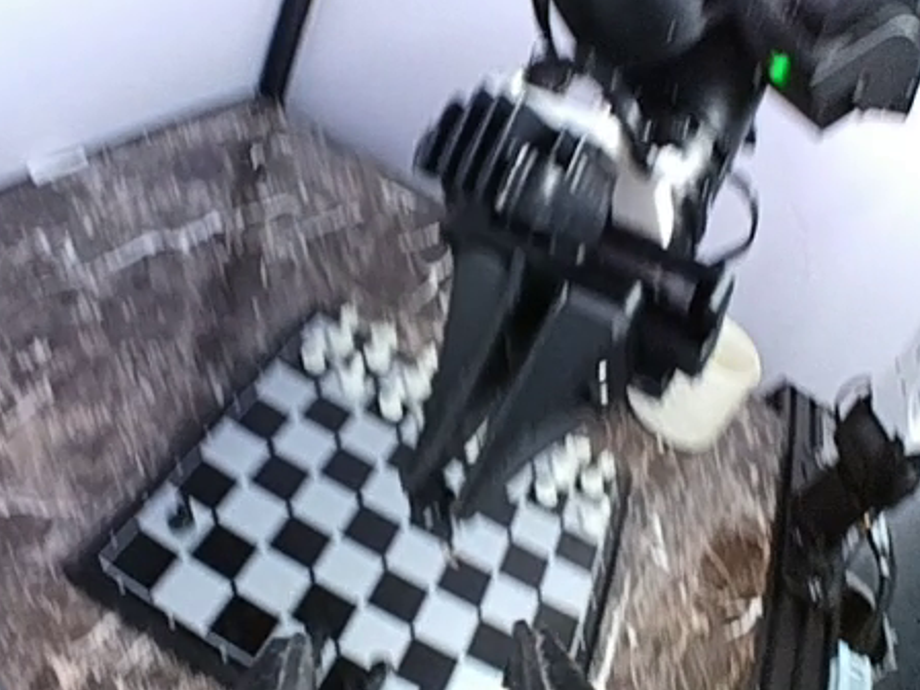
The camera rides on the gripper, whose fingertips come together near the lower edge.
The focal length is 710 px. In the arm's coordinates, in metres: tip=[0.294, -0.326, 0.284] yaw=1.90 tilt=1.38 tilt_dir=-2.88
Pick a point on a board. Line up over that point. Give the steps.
Board: pixel (278, 528)
Where the gripper would land: below the image
Gap right in the image ≈ 0.005 m
Gap up in the image ≈ 0.186 m
Image right, in the arm's axes = (cos(yaw), sin(yaw)) = (cos(1.90), sin(1.90)) = (-0.323, 0.946)
Image up, in the arm's axes = (-sin(yaw), cos(yaw)) = (-0.946, -0.323)
Move = gap right × image right + gap up × image up = 0.005 × (-0.323, 0.946) + 0.186 × (-0.946, -0.323) = (-0.178, -0.055) m
New position = tip + move = (0.294, -0.326) + (-0.178, -0.055) = (0.116, -0.381) m
Distance to move = √((-0.178)² + (-0.055)²) = 0.186 m
Lined up before moving (within 0.02 m)? 0.186 ≥ 0.02, so no
